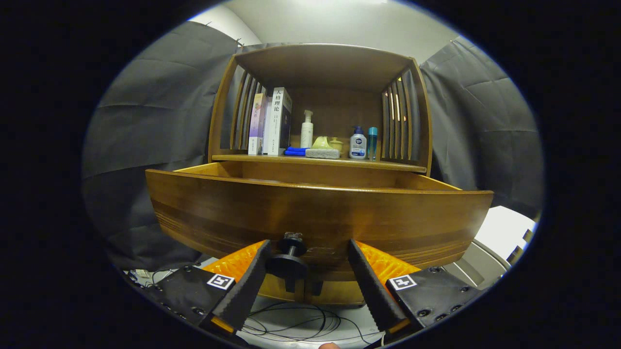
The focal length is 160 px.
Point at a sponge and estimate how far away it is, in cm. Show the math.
Location: (313, 153)
Edge pixels: (305, 153), (338, 153)
Apparent size = 338 − 305 = 33 px
True size ≈ 7.5 cm
Depth = focal length × true size / apparent size = 160 × 7.5 / 33 = 36.4 cm
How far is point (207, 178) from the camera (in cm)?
13.8
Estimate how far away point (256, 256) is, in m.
0.104
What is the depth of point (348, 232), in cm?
14.0
